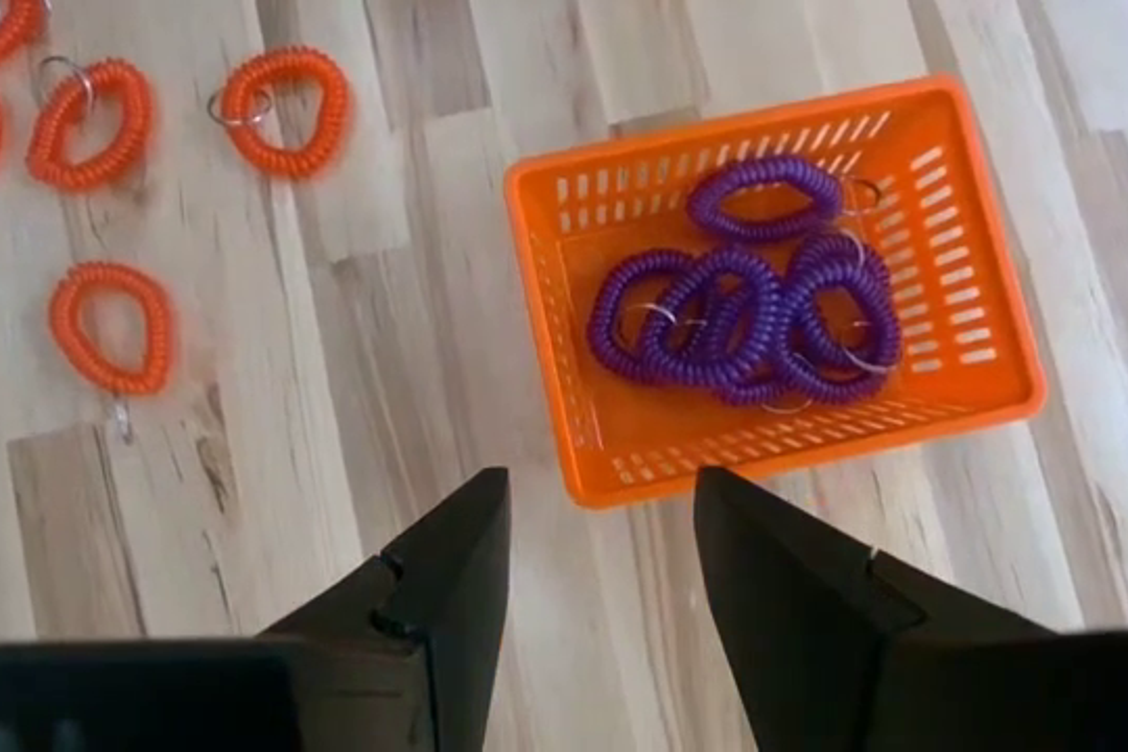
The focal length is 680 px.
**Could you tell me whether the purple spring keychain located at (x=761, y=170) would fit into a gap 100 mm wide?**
Yes.

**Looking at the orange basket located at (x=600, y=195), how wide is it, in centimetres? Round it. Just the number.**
15

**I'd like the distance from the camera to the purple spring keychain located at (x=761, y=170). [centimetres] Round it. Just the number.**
23

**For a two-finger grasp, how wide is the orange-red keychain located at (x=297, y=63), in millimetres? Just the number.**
53

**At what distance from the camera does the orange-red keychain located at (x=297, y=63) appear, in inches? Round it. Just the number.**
11

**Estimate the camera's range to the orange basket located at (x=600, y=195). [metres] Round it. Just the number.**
0.24

